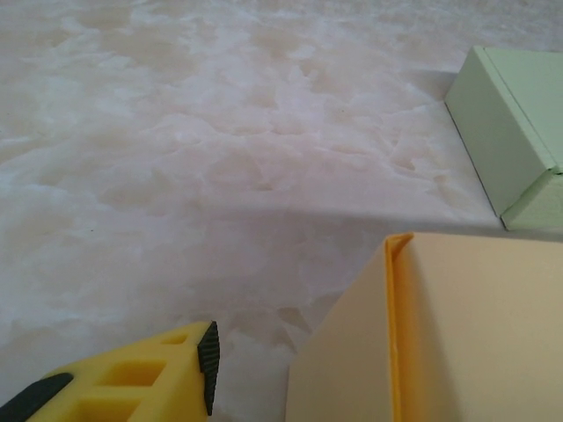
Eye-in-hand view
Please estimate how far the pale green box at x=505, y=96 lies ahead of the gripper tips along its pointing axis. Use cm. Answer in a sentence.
Measured along the approach axis, the fingertips are short of the pale green box at x=505, y=96 by 12.5 centimetres.
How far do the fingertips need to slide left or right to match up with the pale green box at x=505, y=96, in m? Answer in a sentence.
The lateral offset of the pale green box at x=505, y=96 from the gripper fingertips is 0.122 metres to the right.
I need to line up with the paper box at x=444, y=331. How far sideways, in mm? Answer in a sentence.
In the left-right direction, the paper box at x=444, y=331 is displaced from the claw by 26 millimetres to the right.
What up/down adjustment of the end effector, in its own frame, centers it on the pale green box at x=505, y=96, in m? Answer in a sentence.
The TCP, moving up or down in the tool frame to center on the pale green box at x=505, y=96, needs to go 0.048 metres up.
